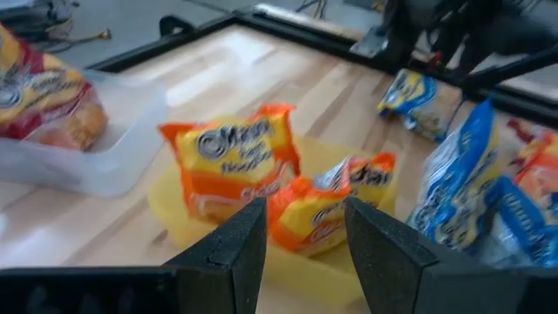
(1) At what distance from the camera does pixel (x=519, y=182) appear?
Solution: 31.7 cm.
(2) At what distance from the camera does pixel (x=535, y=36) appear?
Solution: 29.4 cm.
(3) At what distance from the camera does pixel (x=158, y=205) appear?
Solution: 21.6 cm.
